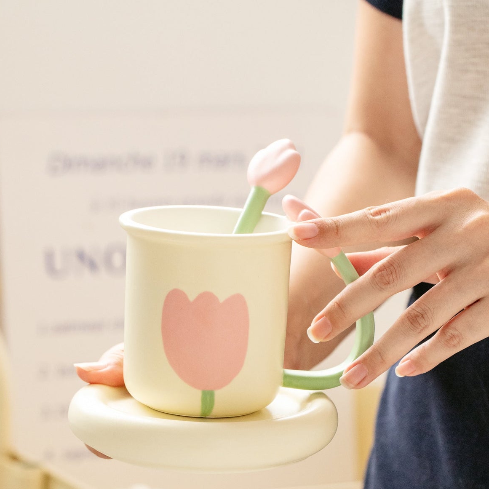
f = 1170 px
[request] Give me the longest visible dimension of the cream coaster. Report lengths in metres.
[reply] 0.125 m
[request] Need the farther of the ceramic mug at (212, 311) and the white poster from the camera.
[reply] the white poster
[request] What's the as-the-crow-flies distance from the white poster at (88, 235) to the cream coaster at (204, 436)? Report lengths in metres.
[reply] 0.716 m
